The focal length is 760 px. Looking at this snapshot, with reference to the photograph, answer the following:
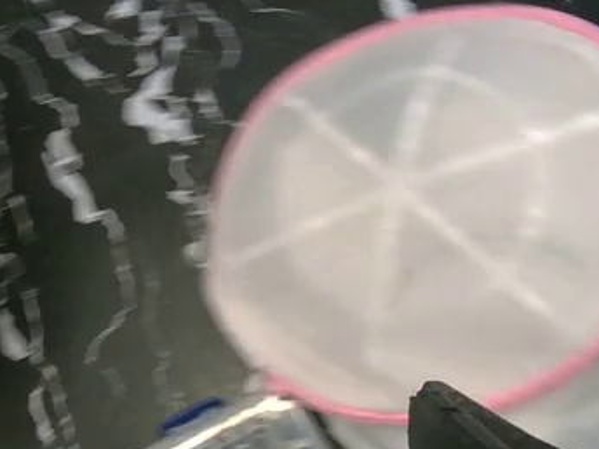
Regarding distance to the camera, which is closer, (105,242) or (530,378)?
(530,378)

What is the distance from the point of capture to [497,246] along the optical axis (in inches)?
9.60

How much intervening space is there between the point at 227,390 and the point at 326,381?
0.265 feet

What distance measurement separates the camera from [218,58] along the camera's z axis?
0.385 m

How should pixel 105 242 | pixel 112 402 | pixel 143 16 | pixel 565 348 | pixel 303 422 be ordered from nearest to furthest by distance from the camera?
pixel 565 348, pixel 303 422, pixel 112 402, pixel 105 242, pixel 143 16

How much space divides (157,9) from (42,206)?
11.7 cm

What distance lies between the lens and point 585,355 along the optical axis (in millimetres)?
235

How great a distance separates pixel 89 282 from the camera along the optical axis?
35.4 cm

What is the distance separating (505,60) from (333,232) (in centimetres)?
7.9

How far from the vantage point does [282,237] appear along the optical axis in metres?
0.277

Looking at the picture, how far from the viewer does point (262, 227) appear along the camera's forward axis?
0.931 ft

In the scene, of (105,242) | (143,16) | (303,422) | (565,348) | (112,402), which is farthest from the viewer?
(143,16)

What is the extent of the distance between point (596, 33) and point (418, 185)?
2.85 inches

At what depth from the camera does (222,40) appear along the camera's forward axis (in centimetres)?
38.7

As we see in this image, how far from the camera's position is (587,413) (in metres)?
0.250

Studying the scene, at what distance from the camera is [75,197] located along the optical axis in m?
0.367

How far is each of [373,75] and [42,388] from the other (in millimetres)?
204

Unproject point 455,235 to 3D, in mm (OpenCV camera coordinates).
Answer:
(49, 4, 248)

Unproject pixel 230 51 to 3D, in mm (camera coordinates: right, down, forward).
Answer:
(-35, -85, 385)

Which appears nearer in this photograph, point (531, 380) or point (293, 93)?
point (531, 380)

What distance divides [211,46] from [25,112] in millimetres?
101

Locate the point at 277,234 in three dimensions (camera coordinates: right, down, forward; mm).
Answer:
(-9, 4, 278)

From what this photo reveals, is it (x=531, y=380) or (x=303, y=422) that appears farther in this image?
(x=303, y=422)
